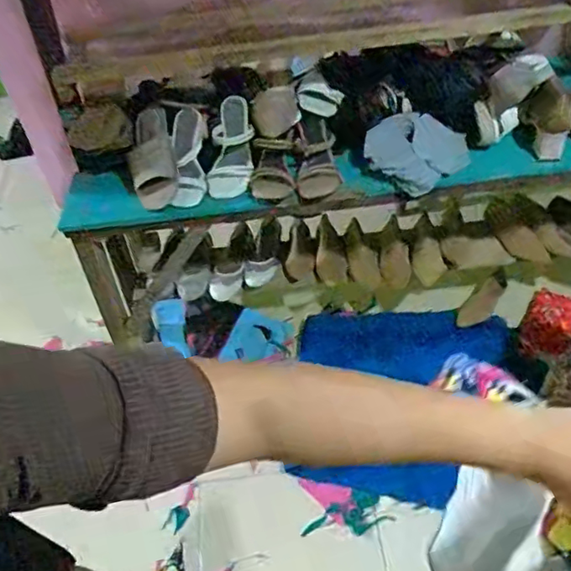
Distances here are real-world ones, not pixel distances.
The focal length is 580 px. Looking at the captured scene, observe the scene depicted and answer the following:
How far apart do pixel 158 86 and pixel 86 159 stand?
0.822 ft

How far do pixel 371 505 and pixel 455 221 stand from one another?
76.7 centimetres

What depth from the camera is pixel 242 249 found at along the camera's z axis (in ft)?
5.436

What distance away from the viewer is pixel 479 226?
5.024 ft

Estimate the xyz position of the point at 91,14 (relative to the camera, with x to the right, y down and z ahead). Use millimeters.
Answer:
(-413, -577, 1231)

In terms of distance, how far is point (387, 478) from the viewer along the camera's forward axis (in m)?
1.330

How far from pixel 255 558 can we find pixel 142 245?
33.73 inches

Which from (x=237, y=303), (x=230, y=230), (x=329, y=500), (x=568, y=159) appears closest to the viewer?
(x=568, y=159)

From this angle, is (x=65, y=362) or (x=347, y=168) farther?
(x=347, y=168)

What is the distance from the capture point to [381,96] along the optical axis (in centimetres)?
122.3

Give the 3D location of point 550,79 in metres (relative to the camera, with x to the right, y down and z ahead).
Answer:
(0.523, -0.407, 1.141)

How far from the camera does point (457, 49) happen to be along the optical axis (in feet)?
3.818

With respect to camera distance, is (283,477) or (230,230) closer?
(283,477)

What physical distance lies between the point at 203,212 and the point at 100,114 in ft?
1.030

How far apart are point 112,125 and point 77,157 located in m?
0.128

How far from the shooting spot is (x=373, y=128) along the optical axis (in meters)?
1.159

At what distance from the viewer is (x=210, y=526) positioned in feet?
4.301

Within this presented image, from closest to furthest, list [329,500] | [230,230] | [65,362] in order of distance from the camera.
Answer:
[65,362] < [329,500] < [230,230]

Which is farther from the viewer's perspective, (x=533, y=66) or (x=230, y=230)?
(x=230, y=230)

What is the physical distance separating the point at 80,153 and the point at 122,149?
0.112 meters

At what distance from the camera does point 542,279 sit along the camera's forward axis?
164.9cm

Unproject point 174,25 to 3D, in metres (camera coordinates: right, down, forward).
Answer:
(-0.240, -0.560, 1.244)

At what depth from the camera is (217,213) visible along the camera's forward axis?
1.158 metres
